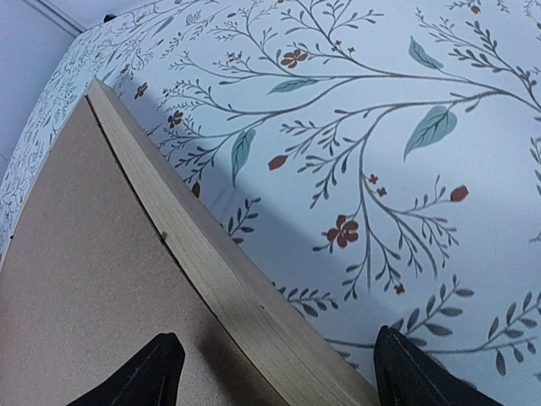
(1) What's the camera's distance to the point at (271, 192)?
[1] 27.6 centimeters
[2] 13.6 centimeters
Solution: 2
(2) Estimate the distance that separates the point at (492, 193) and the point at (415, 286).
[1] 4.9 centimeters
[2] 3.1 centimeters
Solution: 1
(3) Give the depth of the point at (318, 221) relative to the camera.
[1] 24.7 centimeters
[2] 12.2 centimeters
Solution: 2
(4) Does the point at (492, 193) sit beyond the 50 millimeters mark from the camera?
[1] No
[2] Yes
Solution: 2
